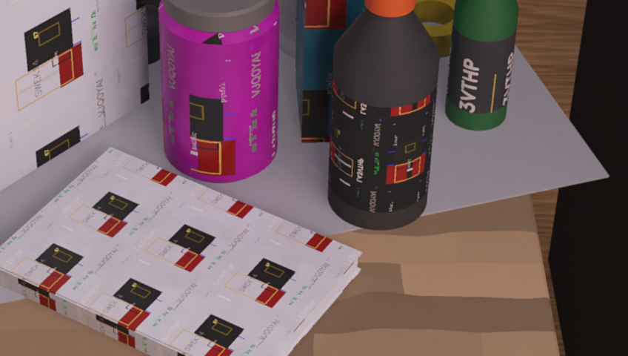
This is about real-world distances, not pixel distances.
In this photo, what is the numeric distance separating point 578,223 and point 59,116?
3.935ft

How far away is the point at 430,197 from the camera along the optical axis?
1.142m

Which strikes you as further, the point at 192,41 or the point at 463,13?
the point at 463,13

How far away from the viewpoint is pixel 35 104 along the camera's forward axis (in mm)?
1123

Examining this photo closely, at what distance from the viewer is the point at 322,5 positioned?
1.110 meters

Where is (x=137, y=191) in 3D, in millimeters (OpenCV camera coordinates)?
(-112, 9, 1116)

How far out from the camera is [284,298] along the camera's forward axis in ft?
3.429

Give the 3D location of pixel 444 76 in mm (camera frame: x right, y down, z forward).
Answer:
(92, -72, 1243)

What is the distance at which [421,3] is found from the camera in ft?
4.203

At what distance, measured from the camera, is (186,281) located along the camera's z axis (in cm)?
105.4

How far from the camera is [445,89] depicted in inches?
48.48

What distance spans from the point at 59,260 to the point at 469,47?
303 millimetres

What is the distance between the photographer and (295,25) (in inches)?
48.63

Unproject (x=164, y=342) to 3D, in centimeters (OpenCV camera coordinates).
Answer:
(-8.6, 9.4, 101.5)

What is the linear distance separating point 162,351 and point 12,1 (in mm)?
231

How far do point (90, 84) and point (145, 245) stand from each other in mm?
137

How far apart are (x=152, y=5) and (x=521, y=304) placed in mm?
383

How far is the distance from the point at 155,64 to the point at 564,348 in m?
1.205

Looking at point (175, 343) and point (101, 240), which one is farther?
point (101, 240)

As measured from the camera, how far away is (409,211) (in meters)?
1.115
